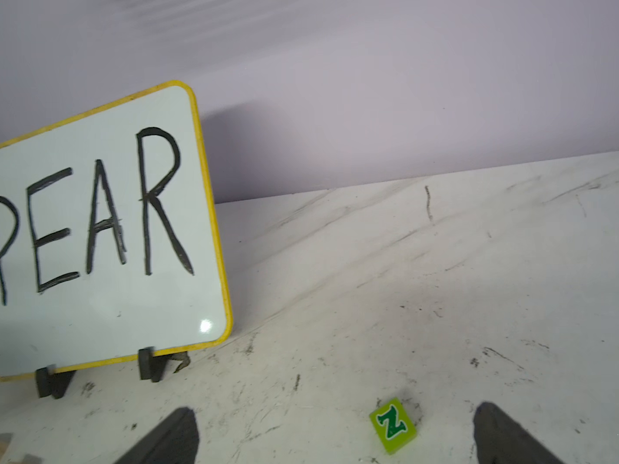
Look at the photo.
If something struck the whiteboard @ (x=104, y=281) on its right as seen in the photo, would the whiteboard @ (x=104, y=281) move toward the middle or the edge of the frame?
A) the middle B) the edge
B
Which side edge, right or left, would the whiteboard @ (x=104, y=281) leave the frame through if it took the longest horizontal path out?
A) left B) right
B
